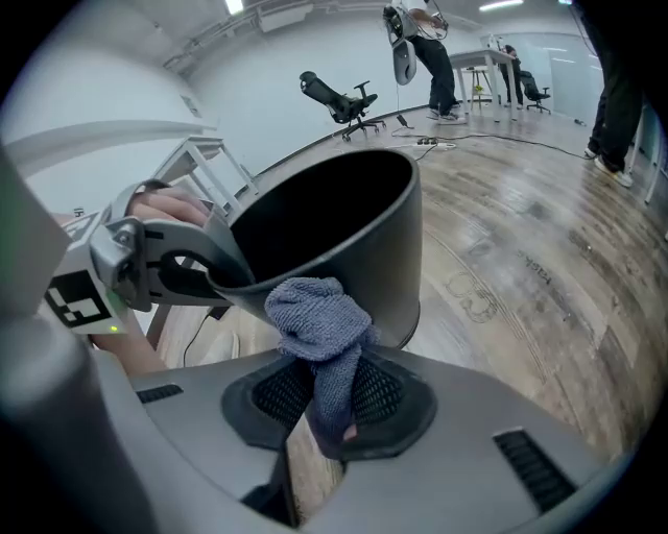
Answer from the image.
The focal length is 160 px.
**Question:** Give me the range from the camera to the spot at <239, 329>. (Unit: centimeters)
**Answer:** 41.2 cm

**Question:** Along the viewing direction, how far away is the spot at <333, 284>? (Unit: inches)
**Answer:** 3.5 in

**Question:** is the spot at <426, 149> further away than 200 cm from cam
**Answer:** No

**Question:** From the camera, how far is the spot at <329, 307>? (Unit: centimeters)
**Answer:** 8.1 cm

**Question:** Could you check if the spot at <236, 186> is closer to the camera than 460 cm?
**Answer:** Yes

